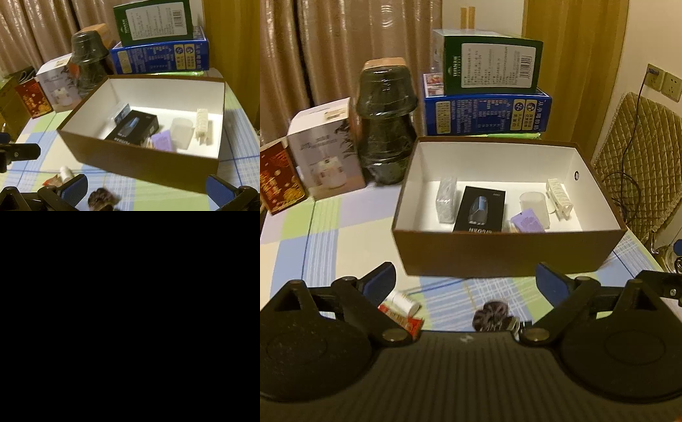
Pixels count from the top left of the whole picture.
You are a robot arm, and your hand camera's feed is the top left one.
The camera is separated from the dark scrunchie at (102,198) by 31.0 centimeters.
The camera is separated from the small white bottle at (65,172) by 40.0 centimeters.
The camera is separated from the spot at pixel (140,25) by 46.0 centimeters.
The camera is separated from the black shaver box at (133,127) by 43.5 centimeters.
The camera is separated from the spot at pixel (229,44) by 62.4 centimeters.
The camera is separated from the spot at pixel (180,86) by 45.9 centimeters.
